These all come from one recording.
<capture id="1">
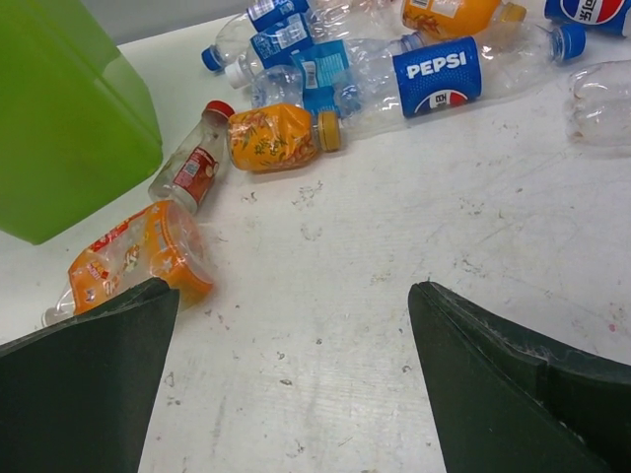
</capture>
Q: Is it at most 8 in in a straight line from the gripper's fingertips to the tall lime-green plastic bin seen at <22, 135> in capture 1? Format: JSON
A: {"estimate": false}
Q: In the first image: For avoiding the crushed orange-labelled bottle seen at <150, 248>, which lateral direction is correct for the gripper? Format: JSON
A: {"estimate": "right"}
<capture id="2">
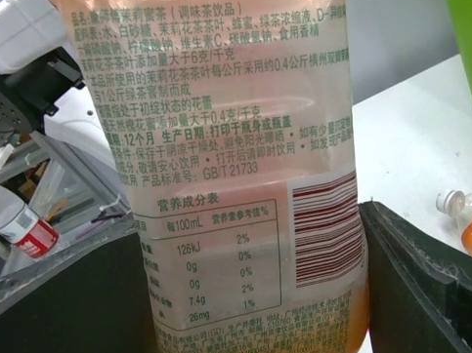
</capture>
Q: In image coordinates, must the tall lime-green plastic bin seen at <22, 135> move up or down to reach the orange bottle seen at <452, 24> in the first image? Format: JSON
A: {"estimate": "up"}
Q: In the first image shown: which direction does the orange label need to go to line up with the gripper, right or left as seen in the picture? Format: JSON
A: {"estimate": "right"}
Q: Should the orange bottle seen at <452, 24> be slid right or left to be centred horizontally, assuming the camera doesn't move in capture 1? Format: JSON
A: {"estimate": "left"}
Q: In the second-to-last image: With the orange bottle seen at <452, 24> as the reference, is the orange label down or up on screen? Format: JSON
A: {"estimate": "down"}
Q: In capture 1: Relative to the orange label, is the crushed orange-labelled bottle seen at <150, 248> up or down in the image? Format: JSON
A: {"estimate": "down"}
